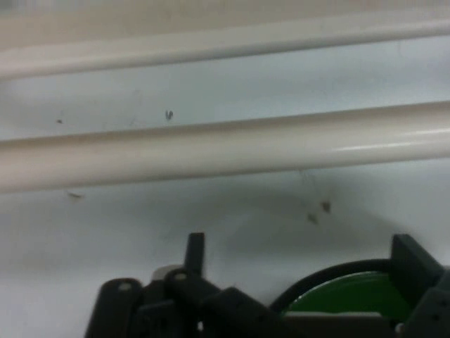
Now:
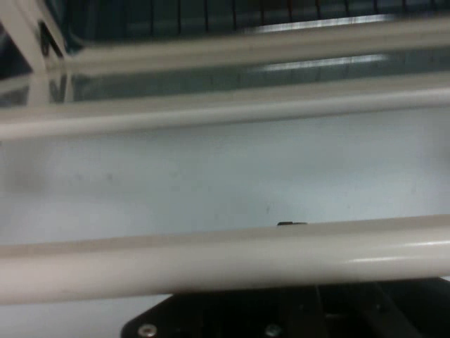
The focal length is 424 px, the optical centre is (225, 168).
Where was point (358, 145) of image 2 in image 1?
out of view
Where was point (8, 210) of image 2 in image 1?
out of view
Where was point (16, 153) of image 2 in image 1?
out of view
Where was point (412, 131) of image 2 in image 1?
out of view
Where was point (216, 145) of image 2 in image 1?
out of view
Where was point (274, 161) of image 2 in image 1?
out of view
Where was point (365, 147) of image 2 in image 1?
out of view
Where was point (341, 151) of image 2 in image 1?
out of view
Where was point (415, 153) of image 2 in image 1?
out of view
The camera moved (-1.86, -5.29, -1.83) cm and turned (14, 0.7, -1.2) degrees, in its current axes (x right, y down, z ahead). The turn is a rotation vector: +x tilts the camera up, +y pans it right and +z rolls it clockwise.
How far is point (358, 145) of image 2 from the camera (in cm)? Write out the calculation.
Same point in image 1: out of view, so can't triangulate
Estimated depth ≈ 36.0 cm
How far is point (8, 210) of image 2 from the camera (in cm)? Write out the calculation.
Same point in image 1: out of view, so can't triangulate
Estimated depth ≈ 36.1 cm
